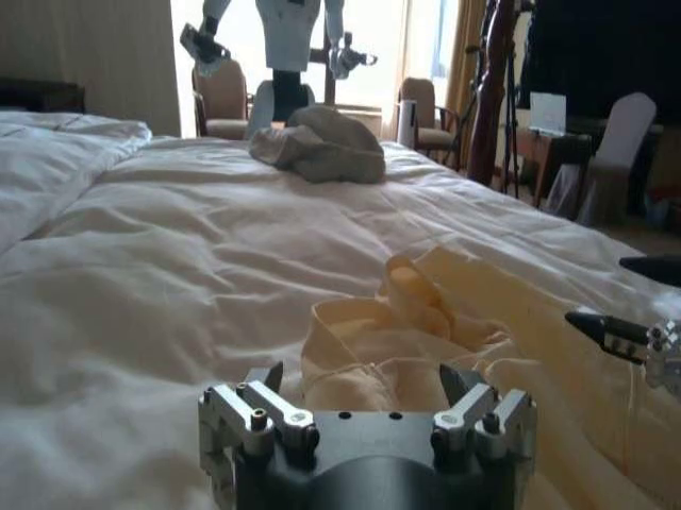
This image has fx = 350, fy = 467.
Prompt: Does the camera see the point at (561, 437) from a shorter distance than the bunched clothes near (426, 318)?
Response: Yes.

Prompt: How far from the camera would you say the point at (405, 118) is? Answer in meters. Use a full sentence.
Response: The camera is separated from the point at (405, 118) by 3.29 m.

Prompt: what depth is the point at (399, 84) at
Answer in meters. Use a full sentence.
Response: The point at (399, 84) is at a depth of 4.34 m.

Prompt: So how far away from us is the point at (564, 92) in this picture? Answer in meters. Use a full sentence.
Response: The z-distance from the camera to the point at (564, 92) is 3.72 m.

